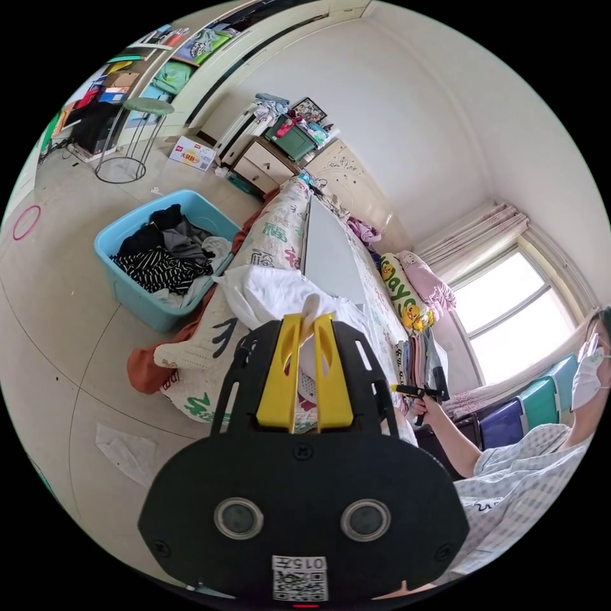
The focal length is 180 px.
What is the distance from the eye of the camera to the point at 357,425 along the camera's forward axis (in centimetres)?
5.9

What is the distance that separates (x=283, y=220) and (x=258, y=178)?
1.23m

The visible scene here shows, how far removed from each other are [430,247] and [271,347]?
2.88 meters

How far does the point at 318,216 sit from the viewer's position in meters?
1.05

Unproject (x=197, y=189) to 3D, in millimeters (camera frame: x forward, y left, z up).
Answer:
(1006, 837, 909)

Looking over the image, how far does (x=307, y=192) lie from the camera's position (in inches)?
50.50

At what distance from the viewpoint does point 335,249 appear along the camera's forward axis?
0.93 metres

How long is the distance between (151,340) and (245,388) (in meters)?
0.68

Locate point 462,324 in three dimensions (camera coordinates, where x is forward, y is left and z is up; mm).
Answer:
(1633, -1819, -163)

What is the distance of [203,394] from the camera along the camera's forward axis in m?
0.25

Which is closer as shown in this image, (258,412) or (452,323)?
(258,412)

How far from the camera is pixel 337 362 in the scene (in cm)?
8.5

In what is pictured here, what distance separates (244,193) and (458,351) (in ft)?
8.89

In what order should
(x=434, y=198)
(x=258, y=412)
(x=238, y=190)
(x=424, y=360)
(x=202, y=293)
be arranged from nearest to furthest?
(x=258, y=412)
(x=202, y=293)
(x=424, y=360)
(x=238, y=190)
(x=434, y=198)

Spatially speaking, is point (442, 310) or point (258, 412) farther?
point (442, 310)

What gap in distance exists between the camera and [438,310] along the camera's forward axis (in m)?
1.50

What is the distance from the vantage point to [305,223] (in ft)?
2.73

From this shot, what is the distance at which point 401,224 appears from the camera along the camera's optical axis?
2.25 m

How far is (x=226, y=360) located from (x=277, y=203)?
2.641 ft

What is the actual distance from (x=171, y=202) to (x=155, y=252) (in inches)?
10.78

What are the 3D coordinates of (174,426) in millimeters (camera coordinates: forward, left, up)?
(418, 448, -387)

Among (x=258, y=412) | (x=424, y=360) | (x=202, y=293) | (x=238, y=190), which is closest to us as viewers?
(x=258, y=412)
